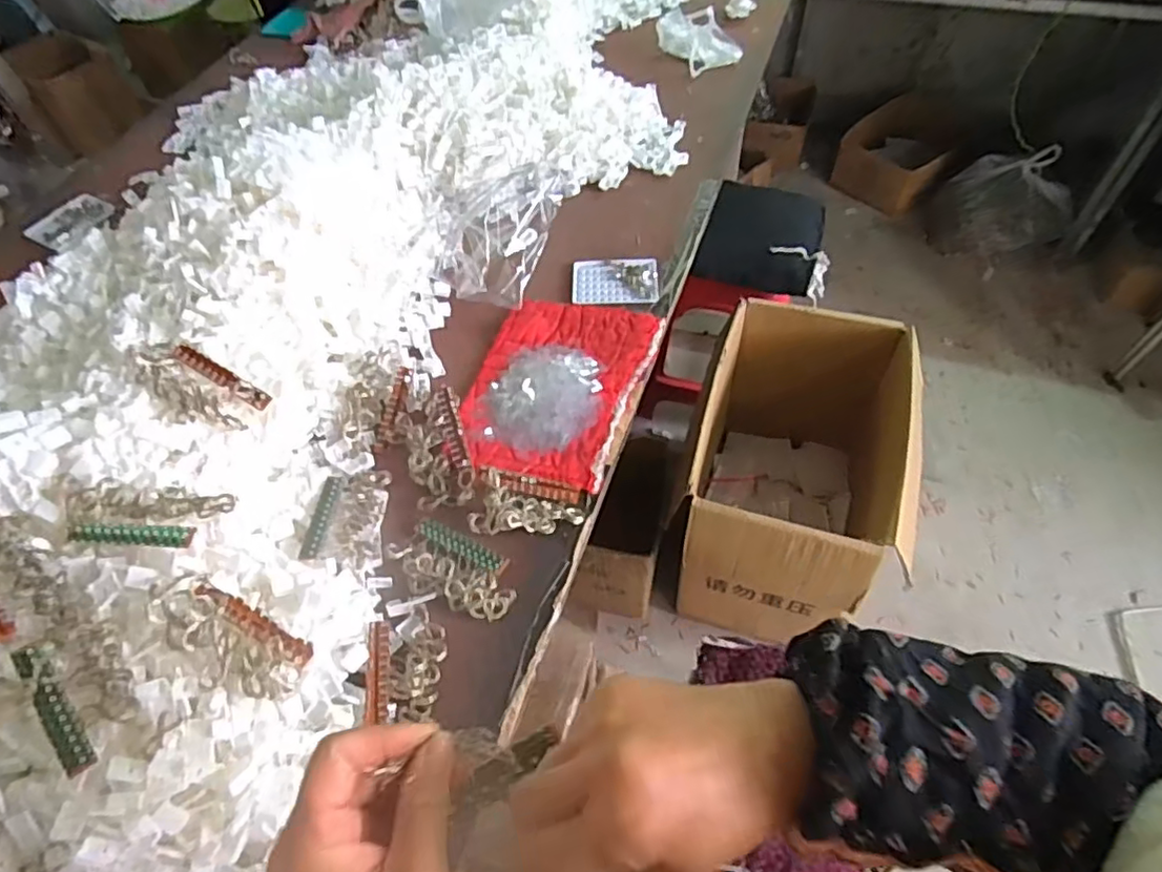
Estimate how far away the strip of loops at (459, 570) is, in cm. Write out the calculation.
Edges: (389, 546), (512, 604)
Actual size ≈ 15.6 cm
Size in pixels = √((512 - 389)² + (604 - 546)²) = 136 px
Focal length ≈ 650 px
Depth = focal length · actual size / size in pixels = 650 · 15.6 / 136 = 74.6 cm
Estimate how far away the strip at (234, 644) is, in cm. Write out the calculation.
Edges: (161, 600), (298, 686)
Actual size ≈ 15.1 cm
Size in pixels = √((298 - 161)² + (686 - 600)²) = 162 px
Depth = focal length · actual size / size in pixels = 650 · 15.1 / 162 = 60.6 cm
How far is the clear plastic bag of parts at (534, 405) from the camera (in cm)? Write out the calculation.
Edges: (480, 401), (600, 401)
Actual size ≈ 16.2 cm
Size in pixels = 600 - 480 = 120 px
Depth = focal length · actual size / size in pixels = 650 · 16.2 / 120 = 87.8 cm
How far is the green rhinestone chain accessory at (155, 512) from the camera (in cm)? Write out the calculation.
Edges: (67, 501), (231, 511)
Actual size ≈ 16.2 cm
Size in pixels = √((231 - 67)² + (511 - 501)²) = 164 px
Depth = focal length · actual size / size in pixels = 650 · 16.2 / 164 = 64.2 cm
